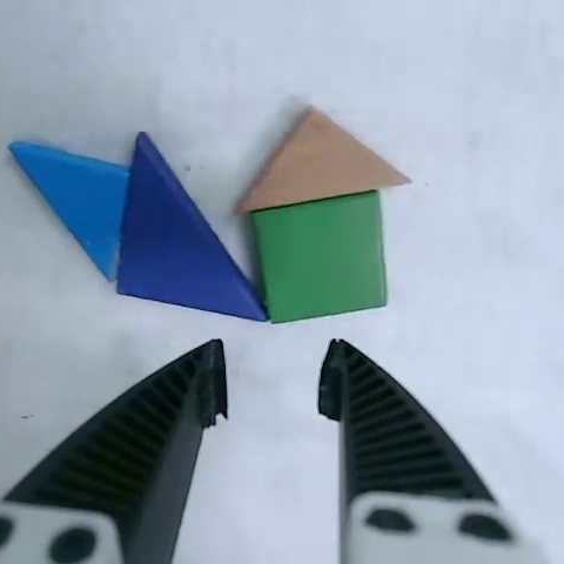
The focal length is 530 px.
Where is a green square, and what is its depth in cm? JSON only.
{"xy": [322, 246], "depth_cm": 14.8}
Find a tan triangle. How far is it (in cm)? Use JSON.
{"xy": [322, 163], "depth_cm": 14.0}
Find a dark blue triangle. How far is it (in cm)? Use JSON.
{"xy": [175, 261], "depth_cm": 15.2}
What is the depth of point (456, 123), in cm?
14.2
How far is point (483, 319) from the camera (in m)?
0.163
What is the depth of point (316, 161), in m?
0.140
